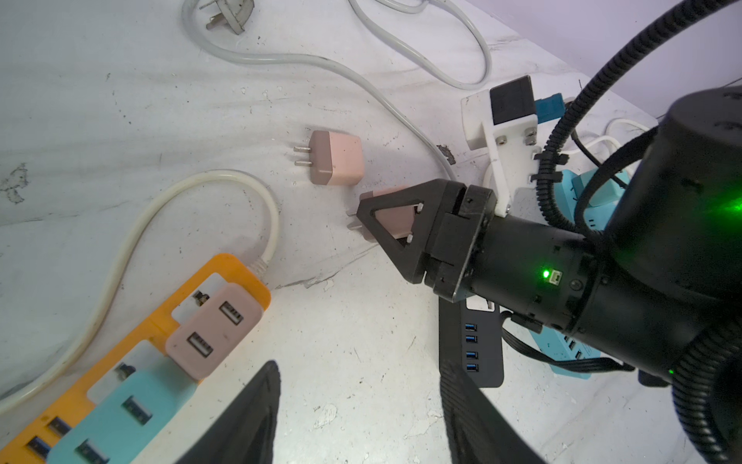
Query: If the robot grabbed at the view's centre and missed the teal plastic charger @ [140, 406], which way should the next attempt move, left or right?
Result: Left
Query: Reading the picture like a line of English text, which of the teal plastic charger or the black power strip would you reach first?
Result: The teal plastic charger
